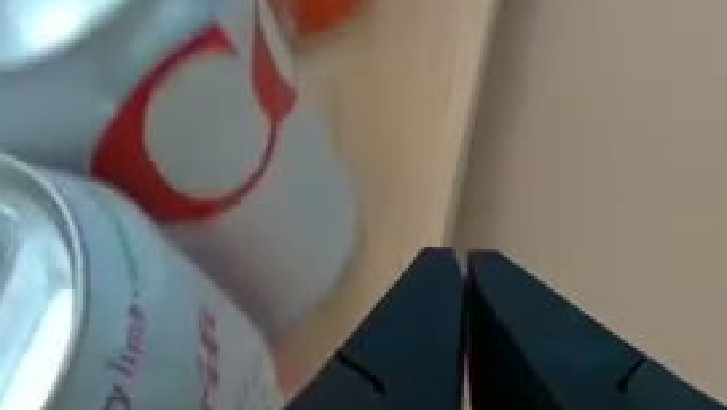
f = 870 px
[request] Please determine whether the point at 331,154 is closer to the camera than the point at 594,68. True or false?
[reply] true
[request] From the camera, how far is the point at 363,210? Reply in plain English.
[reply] Around 245 mm.
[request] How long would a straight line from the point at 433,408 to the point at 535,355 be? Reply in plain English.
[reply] Just about 14 mm.
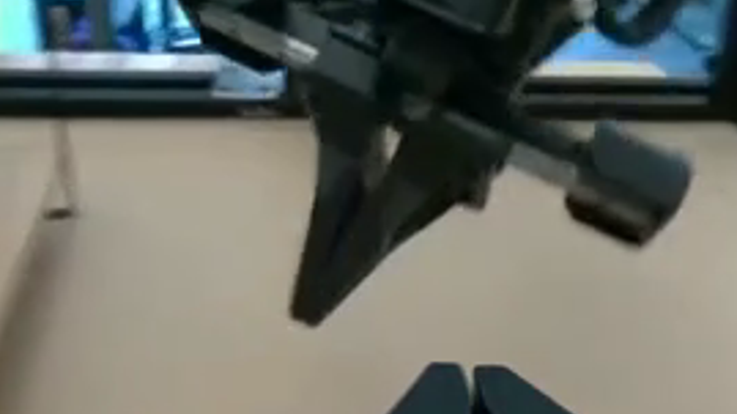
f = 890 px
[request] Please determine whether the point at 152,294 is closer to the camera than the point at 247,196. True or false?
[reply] true
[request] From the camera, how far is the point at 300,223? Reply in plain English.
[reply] Around 579 mm.
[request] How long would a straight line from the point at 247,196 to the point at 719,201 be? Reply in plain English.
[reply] Just about 338 mm.
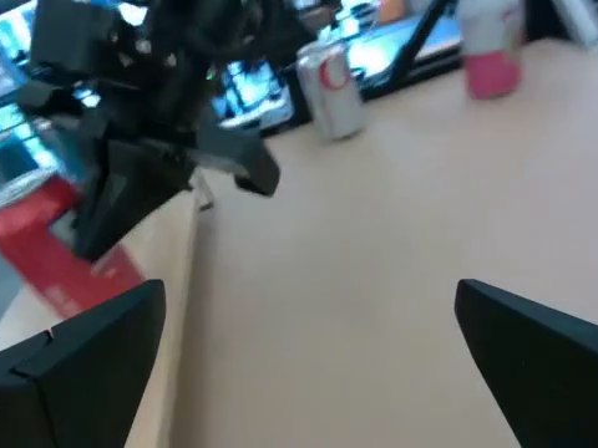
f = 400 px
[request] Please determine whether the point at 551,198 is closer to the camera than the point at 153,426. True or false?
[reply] false
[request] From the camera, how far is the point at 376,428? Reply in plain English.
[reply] Around 244 mm.
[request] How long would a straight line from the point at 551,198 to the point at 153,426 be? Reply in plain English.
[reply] Just about 352 mm.
